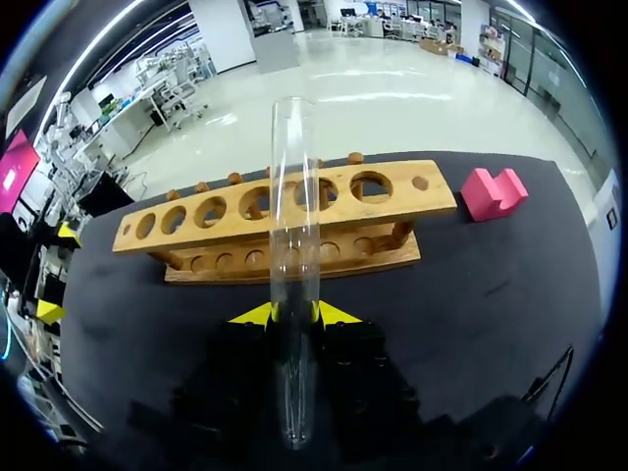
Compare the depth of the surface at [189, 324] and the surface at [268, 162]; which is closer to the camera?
surface at [189, 324]
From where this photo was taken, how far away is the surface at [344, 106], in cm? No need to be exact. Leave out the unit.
177
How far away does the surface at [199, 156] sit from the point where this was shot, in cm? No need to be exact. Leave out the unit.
171
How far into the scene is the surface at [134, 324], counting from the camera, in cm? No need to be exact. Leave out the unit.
16
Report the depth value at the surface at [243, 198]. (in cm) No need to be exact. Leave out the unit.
11
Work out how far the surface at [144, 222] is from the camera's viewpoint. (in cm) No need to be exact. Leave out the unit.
12
